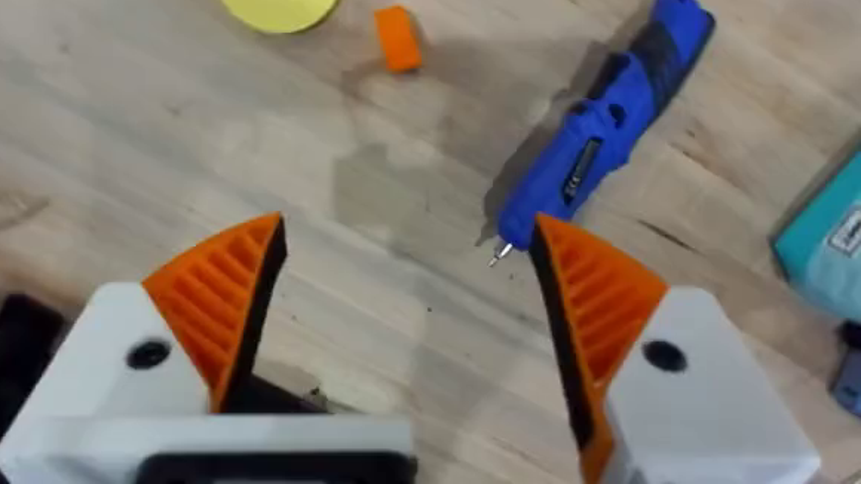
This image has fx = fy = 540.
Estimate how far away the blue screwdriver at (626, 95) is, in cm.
36.1
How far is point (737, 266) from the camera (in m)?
0.445
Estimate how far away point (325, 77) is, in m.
0.401
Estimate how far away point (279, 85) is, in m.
0.402
